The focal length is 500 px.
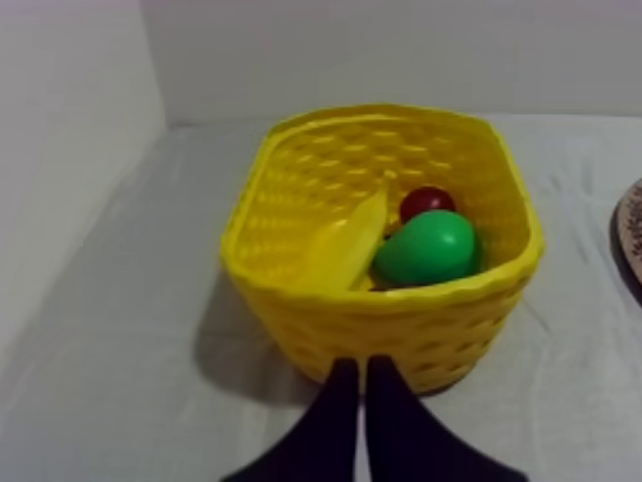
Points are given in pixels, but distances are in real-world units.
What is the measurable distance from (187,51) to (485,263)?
0.51 metres

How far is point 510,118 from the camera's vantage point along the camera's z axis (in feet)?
1.97

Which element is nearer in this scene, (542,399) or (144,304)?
(542,399)

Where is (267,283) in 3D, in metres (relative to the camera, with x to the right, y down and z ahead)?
(-0.027, 0.021, 0.247)

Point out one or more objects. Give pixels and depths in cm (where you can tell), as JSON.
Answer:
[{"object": "yellow basket", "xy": [304, 308], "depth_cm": 24.5}, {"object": "small red fruit", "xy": [427, 200]}, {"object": "green pear", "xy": [429, 248], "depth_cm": 33.5}, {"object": "banana", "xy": [342, 244], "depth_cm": 38.6}]

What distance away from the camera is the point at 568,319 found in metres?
0.33

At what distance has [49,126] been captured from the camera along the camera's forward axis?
0.43 metres

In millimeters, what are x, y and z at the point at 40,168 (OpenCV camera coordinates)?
(-274, -70, 424)

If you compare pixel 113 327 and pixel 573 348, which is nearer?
pixel 573 348

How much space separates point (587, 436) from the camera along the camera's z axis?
0.838 feet

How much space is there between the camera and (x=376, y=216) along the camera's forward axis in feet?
1.26

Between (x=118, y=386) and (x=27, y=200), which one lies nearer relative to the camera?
(x=118, y=386)

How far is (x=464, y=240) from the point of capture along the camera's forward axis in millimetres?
337

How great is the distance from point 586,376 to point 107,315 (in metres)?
0.38

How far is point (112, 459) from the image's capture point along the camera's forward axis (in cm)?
28.1

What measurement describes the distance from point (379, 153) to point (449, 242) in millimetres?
120

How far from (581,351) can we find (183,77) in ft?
1.97

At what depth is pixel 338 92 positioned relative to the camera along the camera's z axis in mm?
649
